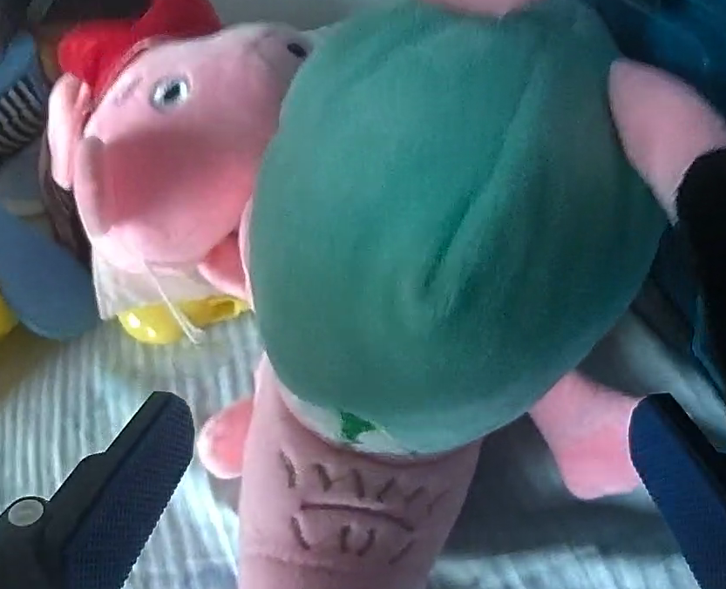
distance camera the green-dressed plush pig near (451,220) 7.2 cm
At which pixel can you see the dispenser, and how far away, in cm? The camera can't see the dispenser from here.
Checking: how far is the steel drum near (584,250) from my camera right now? I can't see the steel drum here.
